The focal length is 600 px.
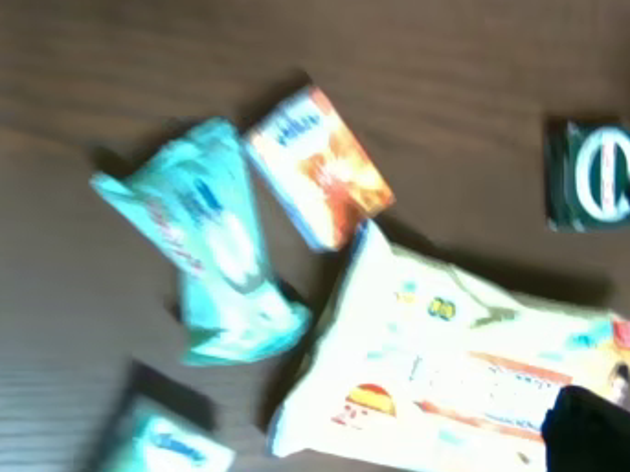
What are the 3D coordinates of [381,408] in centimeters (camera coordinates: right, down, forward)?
(3.4, 9.1, 32.5)

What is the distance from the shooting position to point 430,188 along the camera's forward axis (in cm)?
37.2

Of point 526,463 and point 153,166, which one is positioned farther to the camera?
point 526,463

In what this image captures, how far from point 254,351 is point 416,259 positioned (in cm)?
9.5

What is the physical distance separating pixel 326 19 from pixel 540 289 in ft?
0.721

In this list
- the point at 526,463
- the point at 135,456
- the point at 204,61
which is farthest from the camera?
the point at 526,463

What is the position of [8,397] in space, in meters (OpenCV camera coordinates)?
(-0.151, 0.080, 0.282)

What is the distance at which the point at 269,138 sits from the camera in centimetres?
30.3

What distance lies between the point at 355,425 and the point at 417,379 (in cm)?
4.1

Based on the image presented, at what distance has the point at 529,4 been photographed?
1.316ft

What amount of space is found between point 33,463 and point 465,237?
27.4 centimetres

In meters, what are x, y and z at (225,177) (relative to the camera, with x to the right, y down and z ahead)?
(-0.045, -0.029, 0.294)

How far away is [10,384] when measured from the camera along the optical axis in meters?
0.282

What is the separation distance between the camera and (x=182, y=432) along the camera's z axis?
0.938 feet

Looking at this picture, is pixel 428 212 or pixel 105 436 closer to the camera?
pixel 105 436

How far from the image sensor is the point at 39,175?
286 mm

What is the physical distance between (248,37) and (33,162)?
13.4 cm

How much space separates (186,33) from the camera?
0.314 meters

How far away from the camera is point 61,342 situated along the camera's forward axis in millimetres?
291

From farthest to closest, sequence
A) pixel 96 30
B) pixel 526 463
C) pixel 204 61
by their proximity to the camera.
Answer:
1. pixel 526 463
2. pixel 204 61
3. pixel 96 30

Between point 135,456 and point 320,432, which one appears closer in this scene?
point 135,456

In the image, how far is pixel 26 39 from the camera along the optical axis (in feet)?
0.929

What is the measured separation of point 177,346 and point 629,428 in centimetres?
26.1
